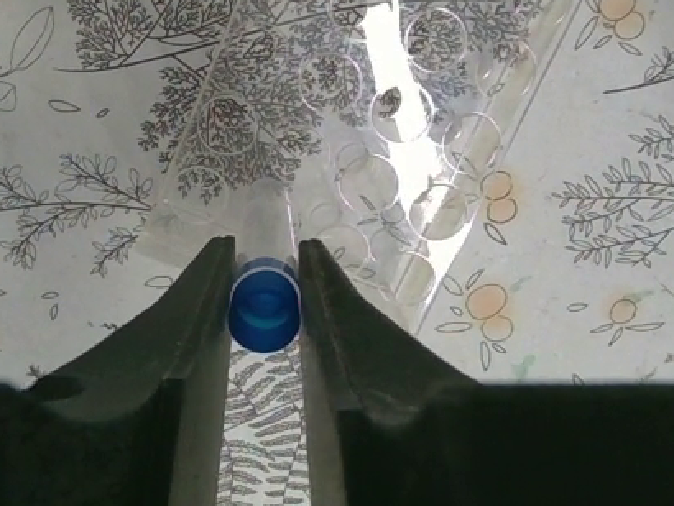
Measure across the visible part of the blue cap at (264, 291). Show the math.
Physical size ≈ 1.7 cm
Edges: (264, 258), (264, 352)
Apparent size = 352 - 258 = 94 px
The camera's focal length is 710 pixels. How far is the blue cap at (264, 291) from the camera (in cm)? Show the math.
Distance from the camera = focal length * physical size / apparent size = 710 * 1.7 / 94 = 12.8 cm
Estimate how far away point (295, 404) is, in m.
0.223
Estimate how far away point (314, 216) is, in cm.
21.0
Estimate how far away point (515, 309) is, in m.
0.217
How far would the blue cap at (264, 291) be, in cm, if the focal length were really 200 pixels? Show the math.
Distance from the camera = focal length * physical size / apparent size = 200 * 1.7 / 94 = 3.6 cm
